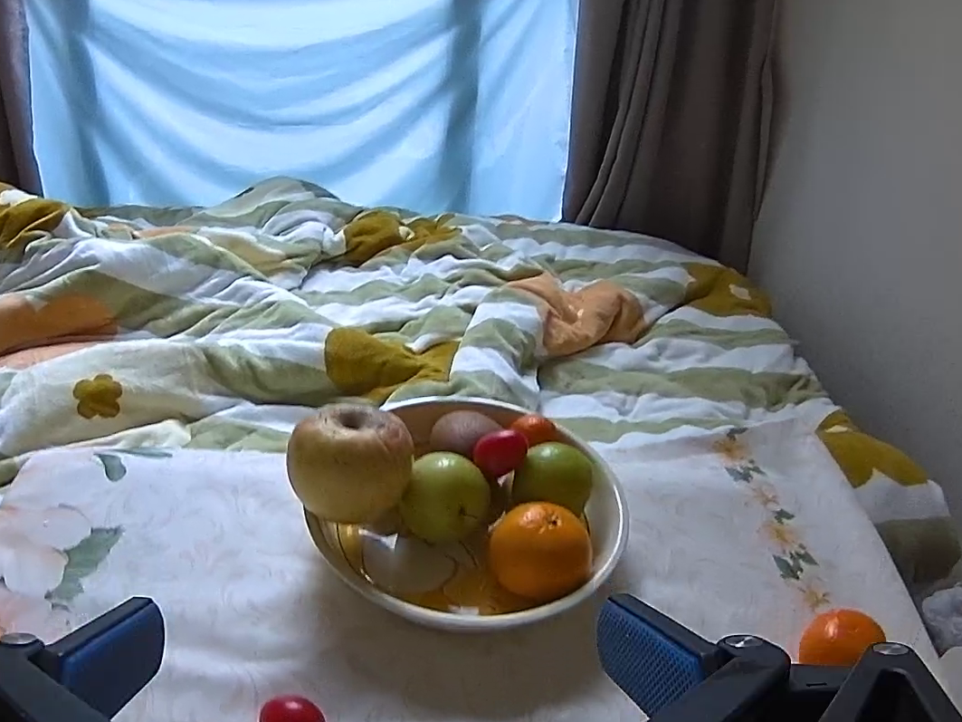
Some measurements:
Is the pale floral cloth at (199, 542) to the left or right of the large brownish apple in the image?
left
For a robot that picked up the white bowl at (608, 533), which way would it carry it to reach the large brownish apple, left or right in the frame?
left
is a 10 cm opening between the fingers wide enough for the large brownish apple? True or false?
true
